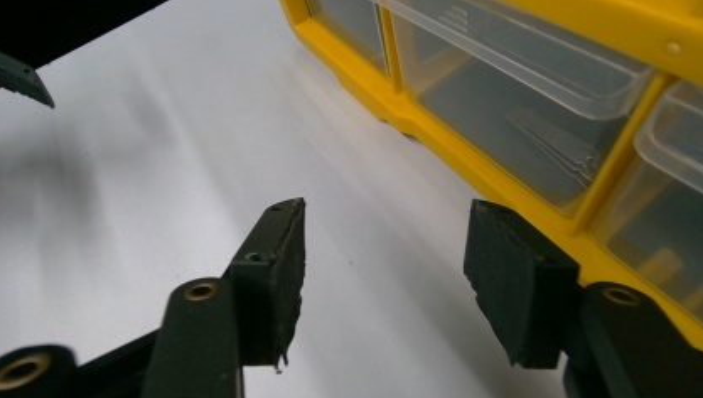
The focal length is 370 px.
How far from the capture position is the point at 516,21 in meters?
0.11

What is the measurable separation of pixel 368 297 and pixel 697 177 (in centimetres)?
13.3

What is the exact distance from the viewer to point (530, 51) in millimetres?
110

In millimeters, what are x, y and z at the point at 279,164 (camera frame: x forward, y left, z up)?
(245, 48, 23)

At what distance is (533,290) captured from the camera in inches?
2.86

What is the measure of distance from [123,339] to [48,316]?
65 mm

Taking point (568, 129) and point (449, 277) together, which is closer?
point (568, 129)

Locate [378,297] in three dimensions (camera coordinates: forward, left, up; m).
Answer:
(0.181, -0.013, -0.049)

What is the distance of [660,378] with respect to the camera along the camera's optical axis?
0.05 metres

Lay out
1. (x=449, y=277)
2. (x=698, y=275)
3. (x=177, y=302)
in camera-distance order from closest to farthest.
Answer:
(x=177, y=302) → (x=698, y=275) → (x=449, y=277)

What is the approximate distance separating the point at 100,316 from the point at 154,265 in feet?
0.13

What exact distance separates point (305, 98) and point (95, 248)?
7.03 inches

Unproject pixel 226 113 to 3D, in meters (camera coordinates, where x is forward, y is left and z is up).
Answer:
(0.287, 0.098, 0.067)

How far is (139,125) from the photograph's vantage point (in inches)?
12.13

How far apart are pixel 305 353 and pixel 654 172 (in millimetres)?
154

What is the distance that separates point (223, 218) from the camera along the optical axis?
0.23 metres

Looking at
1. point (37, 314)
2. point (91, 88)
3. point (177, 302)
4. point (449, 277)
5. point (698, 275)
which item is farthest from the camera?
point (91, 88)

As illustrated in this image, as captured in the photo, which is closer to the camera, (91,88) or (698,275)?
(698,275)

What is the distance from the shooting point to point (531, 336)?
0.247 feet

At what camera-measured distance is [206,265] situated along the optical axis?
0.709ft

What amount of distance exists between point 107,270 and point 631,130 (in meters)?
0.28

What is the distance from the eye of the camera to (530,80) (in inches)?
4.48
